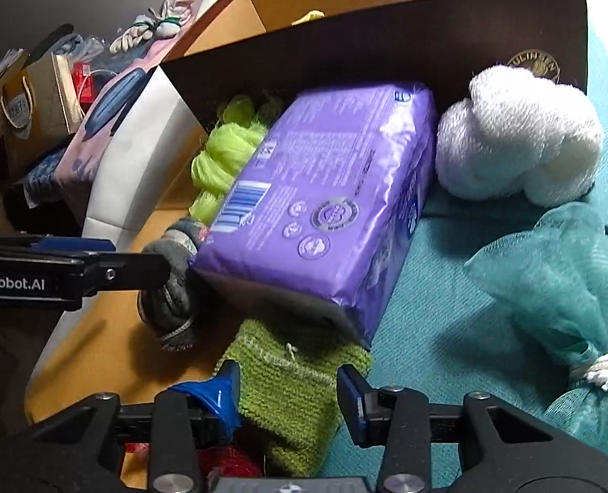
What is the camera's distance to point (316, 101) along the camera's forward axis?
24.0 cm

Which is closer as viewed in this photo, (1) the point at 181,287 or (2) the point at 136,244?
(1) the point at 181,287

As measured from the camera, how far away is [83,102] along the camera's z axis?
27.46 inches

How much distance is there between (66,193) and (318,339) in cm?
62.1

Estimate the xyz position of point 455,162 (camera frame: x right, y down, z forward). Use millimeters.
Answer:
(84, -48, 203)

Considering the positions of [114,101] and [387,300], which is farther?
[114,101]

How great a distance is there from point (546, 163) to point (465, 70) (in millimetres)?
85

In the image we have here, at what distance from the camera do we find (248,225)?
0.199 meters

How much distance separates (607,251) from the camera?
0.490 ft

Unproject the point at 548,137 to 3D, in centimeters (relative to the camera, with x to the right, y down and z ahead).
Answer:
(12.8, -5.9, 17.3)

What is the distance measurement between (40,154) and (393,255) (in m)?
0.824

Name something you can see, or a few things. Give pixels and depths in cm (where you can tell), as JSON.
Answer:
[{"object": "teal mesh pouf", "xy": [557, 275]}, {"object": "green knitted cloth", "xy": [294, 396], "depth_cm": 16.8}]

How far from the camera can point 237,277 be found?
0.622 feet

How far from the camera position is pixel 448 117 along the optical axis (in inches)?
8.67

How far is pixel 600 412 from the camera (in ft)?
0.386

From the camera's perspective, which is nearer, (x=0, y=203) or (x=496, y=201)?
(x=496, y=201)

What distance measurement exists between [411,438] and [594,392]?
0.390ft

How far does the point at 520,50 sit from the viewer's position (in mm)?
204
